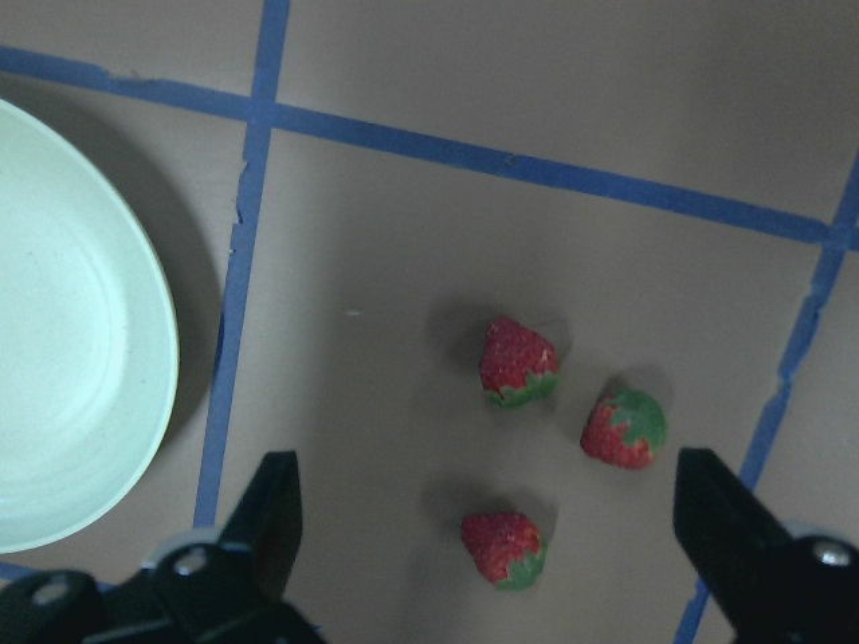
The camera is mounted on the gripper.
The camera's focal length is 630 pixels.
[request] After going 70 millimeters forward, am I still short of the berries? Answer yes or no.
[reply] Yes.
[request] After going 60 millimeters forward, am I still short of the plate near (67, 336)? Answer yes or no.
[reply] Yes.
[request] In the wrist view, how should the gripper be shifted to sit in line with the plate? Give it in millimeters. Use signs: + is right and down.
[reply] -172, -9
[request] If you want to line up with the berries, is it a left or a right move?
[reply] right
